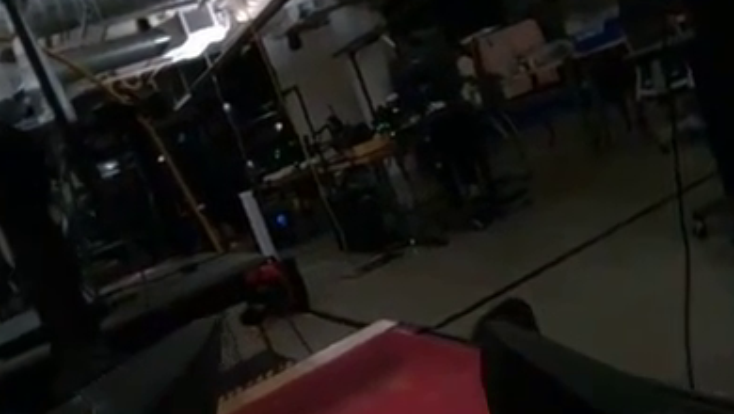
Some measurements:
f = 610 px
Where along the depth axis is point (179, 25), counting from the camera?
5.07 metres

depth of point (573, 14)
5.30 metres

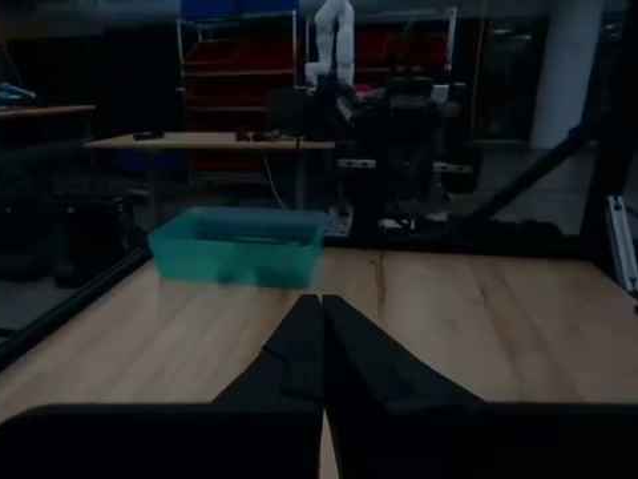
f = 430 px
Where along the depth axis is point (178, 69), counting from the camera?
3.87 metres

depth of point (166, 168)
3.73 metres

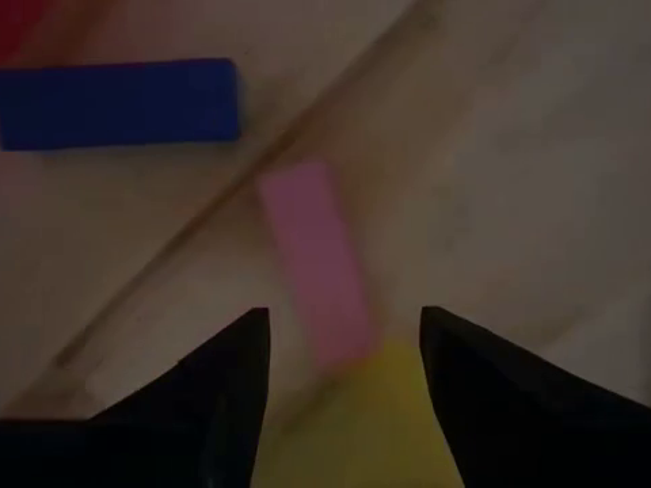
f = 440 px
Where along the depth axis is point (566, 185), counting from the camera?
0.17 metres

depth of point (205, 68)
0.14 metres

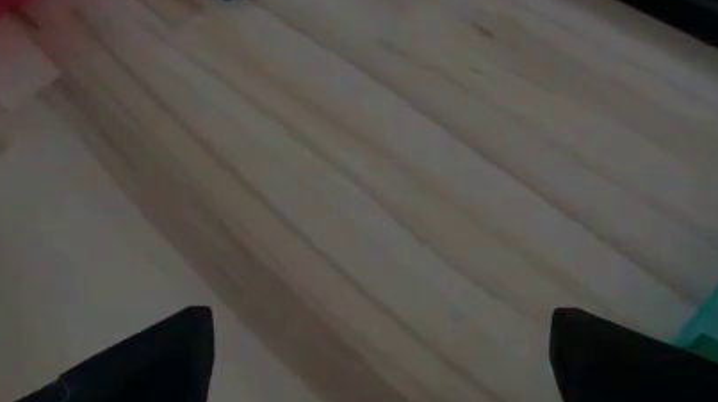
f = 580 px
Where along the depth axis is point (102, 155), counting from the camera?
0.33 metres

depth of point (189, 15)
0.38 metres

